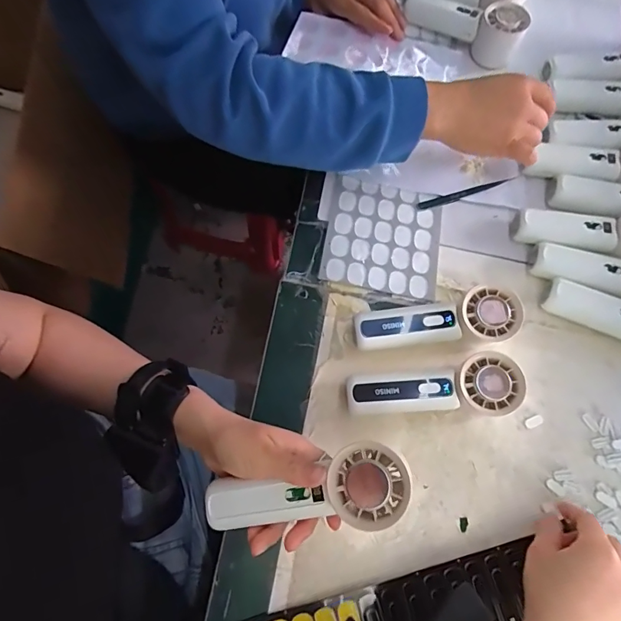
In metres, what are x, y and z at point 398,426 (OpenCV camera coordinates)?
(0.085, 0.112, 0.399)

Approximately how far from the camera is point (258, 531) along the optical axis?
1.029 feet

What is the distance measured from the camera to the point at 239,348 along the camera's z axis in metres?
1.161

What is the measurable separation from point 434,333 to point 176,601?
35.8cm

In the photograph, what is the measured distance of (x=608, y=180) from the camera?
492mm

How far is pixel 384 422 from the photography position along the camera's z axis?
1.300 ft

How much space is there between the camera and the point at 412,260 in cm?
46.3

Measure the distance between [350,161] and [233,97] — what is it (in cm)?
13.4

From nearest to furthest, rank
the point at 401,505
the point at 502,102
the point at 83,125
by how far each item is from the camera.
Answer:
the point at 401,505 → the point at 502,102 → the point at 83,125

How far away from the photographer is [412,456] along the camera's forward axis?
1.299ft

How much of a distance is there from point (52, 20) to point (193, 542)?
0.796 metres

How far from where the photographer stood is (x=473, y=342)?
0.422 metres

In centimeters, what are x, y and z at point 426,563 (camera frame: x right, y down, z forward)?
(10.2, 22.3, 36.6)

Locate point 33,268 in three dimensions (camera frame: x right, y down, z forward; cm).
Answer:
(-43.6, -6.7, 65.0)

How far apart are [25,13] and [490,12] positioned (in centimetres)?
106.5

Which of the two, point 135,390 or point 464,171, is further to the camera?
point 464,171

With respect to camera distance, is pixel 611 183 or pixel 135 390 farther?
pixel 611 183

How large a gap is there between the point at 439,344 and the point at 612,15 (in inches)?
25.39

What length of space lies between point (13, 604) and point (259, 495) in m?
0.201

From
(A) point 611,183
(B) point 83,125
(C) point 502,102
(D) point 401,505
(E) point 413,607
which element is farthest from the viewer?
(B) point 83,125

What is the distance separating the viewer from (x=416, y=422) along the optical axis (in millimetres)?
403

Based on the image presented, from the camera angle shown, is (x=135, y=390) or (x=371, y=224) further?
(x=371, y=224)

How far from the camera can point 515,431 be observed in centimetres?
41.2
